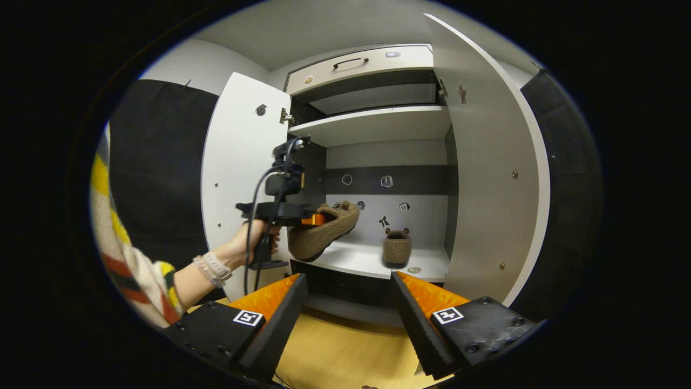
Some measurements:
is the spot at pixel (349,315) behind the spot at pixel (209,161) depth-wise
True or false?
=> True
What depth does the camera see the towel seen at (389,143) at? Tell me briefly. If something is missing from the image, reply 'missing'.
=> missing
Distance from camera to the spot at pixel (320,172): does it exceed 10 inches? True or false?
=> True
